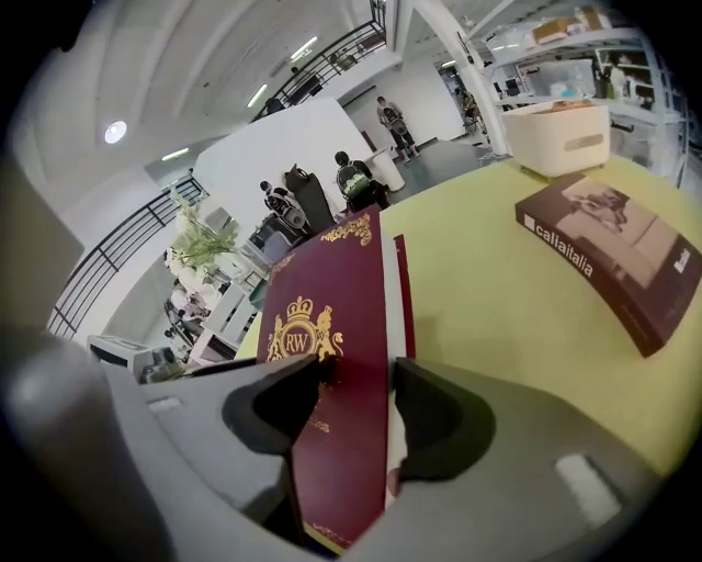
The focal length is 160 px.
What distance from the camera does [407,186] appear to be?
257.5 centimetres

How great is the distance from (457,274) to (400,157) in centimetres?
548.2

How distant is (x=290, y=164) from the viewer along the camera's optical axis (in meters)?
2.768

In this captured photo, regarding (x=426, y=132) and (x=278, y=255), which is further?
(x=426, y=132)

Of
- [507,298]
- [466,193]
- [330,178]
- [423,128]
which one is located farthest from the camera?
[423,128]

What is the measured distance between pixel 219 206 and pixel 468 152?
5.862 m

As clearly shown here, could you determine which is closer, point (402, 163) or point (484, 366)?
point (484, 366)

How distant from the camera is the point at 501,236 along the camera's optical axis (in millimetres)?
193

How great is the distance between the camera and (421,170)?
2741mm

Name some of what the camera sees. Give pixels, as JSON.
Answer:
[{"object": "brown book", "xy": [620, 258]}]

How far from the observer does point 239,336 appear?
0.891 meters

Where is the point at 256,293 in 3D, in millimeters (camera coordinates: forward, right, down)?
(466, -306, 54)

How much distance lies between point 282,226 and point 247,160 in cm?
164.9

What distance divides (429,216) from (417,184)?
2.579 m

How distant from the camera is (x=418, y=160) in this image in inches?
131.73

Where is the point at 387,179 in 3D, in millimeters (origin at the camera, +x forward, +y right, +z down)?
(2545, 547, -1630)

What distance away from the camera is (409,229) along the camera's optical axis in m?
0.346

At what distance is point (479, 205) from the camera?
0.260m
